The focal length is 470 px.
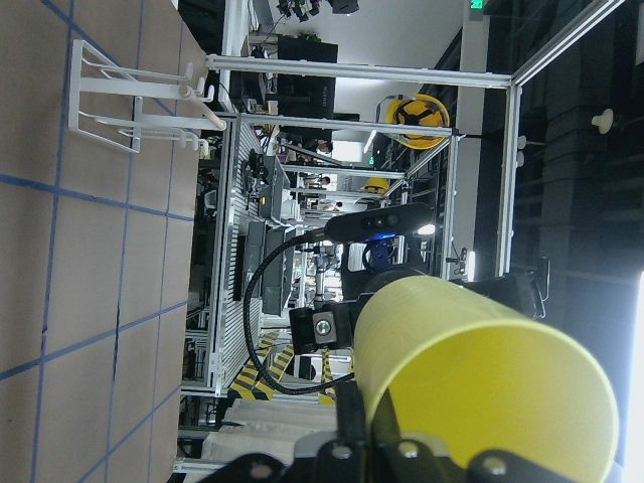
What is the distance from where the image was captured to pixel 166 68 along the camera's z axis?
1.056 metres

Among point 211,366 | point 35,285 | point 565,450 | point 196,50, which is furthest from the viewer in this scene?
point 211,366

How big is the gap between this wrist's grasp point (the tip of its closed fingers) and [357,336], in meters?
0.029

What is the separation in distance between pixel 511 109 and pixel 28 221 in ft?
4.076

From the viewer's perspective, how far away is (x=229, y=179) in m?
1.960

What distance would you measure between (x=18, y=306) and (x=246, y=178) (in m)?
1.601

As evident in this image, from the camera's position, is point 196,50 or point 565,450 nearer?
point 565,450

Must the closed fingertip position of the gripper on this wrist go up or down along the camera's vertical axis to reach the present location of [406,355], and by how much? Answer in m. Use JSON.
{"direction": "up", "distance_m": 0.028}

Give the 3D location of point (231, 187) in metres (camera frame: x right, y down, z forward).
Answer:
(-0.395, -0.238, 1.986)

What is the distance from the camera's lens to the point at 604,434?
13.6 centimetres

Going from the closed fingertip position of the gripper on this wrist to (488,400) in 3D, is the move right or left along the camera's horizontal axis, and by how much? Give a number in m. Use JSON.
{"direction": "right", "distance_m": 0.051}

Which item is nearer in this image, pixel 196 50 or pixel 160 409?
pixel 160 409

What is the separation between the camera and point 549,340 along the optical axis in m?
0.144

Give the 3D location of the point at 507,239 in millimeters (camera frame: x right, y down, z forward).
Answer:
(534, -10, 1364)

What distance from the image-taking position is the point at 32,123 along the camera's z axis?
0.599 meters

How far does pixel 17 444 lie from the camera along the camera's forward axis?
612 mm

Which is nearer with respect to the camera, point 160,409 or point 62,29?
point 62,29

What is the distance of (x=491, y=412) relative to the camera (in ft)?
0.585

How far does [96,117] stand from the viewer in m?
0.745

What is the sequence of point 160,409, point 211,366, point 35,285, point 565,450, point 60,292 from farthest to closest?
point 211,366 → point 160,409 → point 60,292 → point 35,285 → point 565,450

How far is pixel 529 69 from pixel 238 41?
1471 mm

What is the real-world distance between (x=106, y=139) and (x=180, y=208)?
18.21 inches

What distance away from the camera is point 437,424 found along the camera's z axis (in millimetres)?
191

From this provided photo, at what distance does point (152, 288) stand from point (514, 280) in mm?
973

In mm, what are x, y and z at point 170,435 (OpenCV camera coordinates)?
(-431, 537, 1304)

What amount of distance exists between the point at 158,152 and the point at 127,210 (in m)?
0.198

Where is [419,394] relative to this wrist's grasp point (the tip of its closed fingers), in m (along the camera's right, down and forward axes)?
(0.028, 0.008, 0.041)
